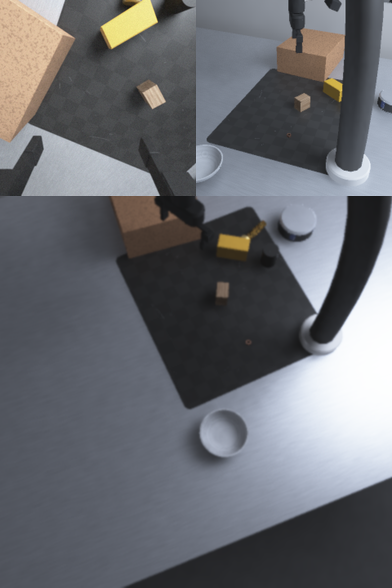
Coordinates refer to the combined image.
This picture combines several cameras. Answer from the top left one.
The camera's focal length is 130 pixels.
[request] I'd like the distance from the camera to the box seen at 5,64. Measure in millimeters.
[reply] The estimated depth of the box seen at 5,64 from the camera is 149 millimeters.
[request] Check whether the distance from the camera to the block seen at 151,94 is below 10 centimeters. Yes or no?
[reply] no
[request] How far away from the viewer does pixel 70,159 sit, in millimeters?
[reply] Seen from the camera, pixel 70,159 lies at a depth of 328 millimeters.
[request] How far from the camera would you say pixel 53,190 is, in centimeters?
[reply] Pixel 53,190 has a depth from the camera of 37.1 centimeters.
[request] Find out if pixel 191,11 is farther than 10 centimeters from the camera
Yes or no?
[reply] yes
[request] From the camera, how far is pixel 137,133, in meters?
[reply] Measured from the camera, pixel 137,133 is 0.298 meters away.
